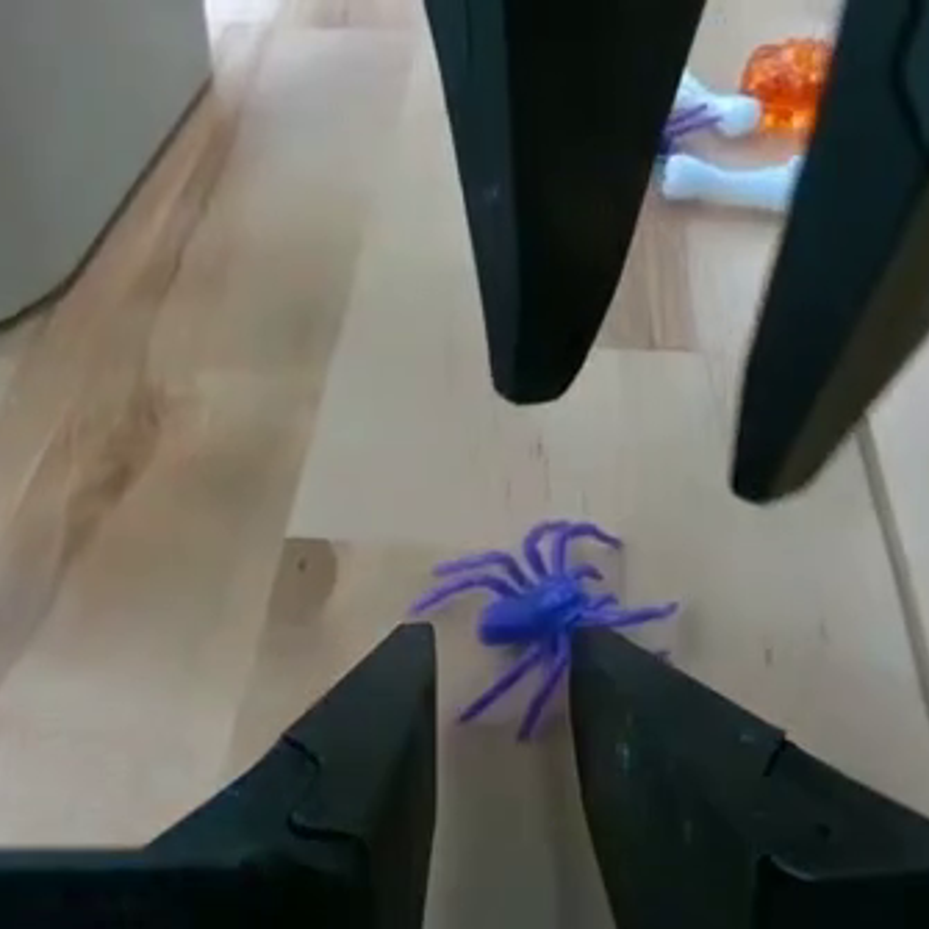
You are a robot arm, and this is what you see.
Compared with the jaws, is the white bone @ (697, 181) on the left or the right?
right
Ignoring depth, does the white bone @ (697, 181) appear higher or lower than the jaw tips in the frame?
higher
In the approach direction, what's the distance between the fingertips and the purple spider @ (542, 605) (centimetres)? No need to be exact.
1 centimetre
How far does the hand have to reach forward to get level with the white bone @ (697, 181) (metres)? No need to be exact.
0.09 metres
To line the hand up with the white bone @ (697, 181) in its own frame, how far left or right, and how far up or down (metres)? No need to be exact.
right by 0.04 metres and up by 0.06 metres
